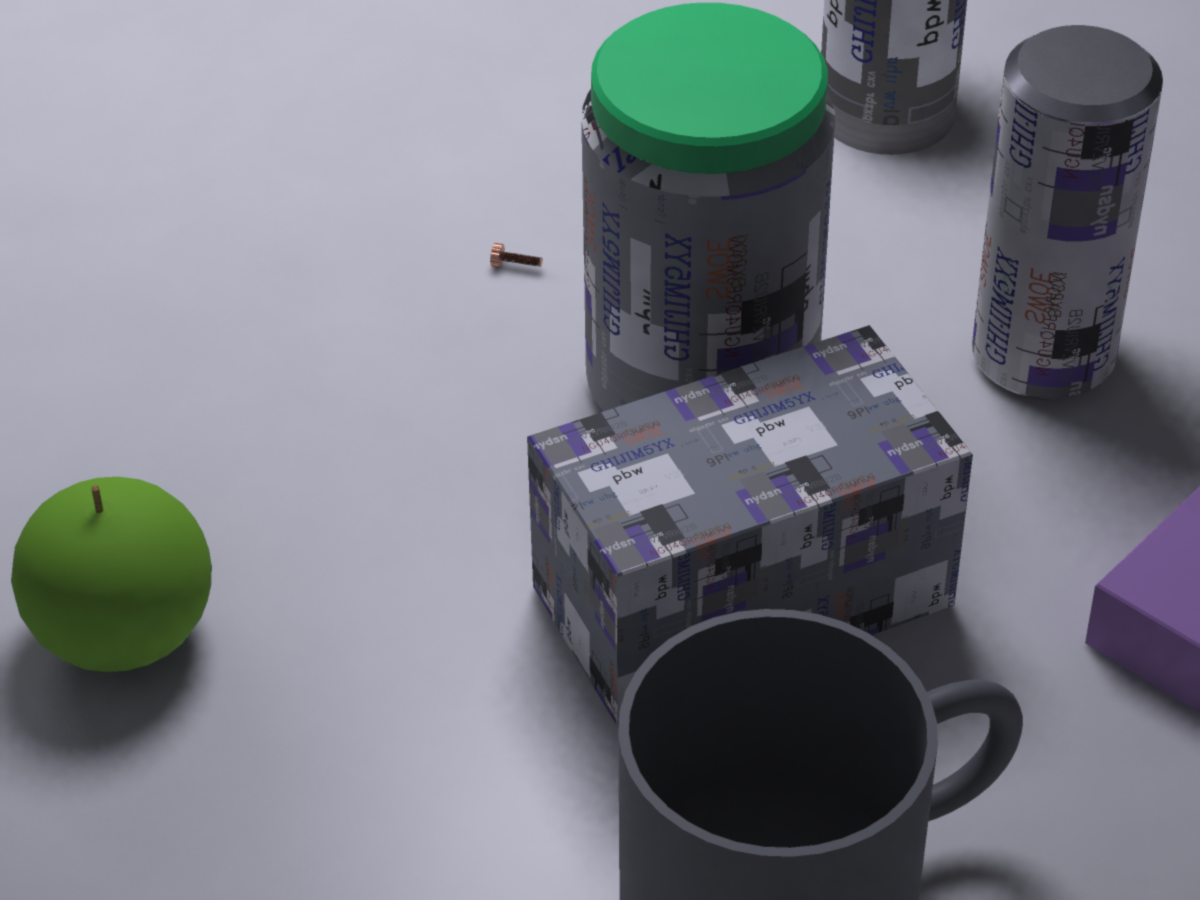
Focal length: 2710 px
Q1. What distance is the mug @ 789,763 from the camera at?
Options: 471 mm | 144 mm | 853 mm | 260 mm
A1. 853 mm

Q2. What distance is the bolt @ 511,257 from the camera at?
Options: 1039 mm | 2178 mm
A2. 1039 mm

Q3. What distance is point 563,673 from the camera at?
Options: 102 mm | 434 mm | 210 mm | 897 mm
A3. 897 mm

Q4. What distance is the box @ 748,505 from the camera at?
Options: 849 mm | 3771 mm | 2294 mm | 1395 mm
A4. 849 mm

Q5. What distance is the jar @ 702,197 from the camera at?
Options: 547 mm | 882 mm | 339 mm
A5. 882 mm

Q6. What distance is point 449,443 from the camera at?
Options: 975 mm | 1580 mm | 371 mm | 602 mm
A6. 975 mm

